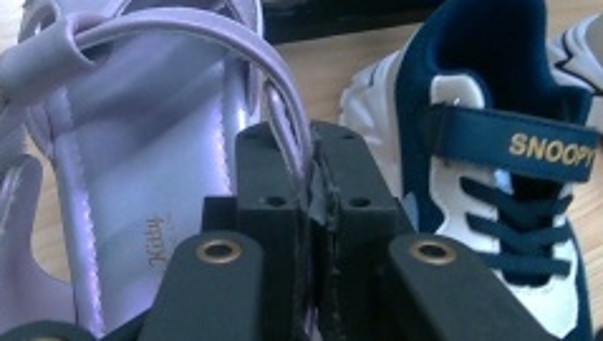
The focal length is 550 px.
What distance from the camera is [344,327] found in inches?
3.36

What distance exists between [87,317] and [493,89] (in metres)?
0.227

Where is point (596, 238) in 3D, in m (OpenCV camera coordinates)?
(0.166, 0.039, 0.320)

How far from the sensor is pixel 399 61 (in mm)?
271

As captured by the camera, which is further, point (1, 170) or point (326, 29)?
point (326, 29)

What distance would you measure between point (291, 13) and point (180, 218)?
0.256 meters

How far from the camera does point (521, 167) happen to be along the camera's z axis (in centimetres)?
19.9

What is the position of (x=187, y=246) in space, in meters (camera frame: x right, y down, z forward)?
(-0.016, 0.011, 0.076)

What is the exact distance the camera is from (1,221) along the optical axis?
0.107 metres

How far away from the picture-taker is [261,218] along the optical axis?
8.5cm

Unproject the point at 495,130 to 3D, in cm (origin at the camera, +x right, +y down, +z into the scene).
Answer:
(6.8, -1.4, 19.8)

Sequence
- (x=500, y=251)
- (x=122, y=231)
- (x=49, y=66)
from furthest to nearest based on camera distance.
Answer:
(x=500, y=251) → (x=122, y=231) → (x=49, y=66)

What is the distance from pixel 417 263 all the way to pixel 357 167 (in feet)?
0.089

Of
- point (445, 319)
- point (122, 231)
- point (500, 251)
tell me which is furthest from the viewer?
point (500, 251)

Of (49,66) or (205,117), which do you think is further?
(205,117)

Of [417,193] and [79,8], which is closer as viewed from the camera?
[79,8]

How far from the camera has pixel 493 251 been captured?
0.202 metres

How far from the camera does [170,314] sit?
0.207 ft

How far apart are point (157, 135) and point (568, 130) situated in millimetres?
149

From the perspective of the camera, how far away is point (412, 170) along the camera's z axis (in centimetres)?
22.8

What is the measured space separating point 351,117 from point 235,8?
17.0 cm

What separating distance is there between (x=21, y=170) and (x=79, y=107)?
19 millimetres

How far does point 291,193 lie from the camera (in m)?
0.091
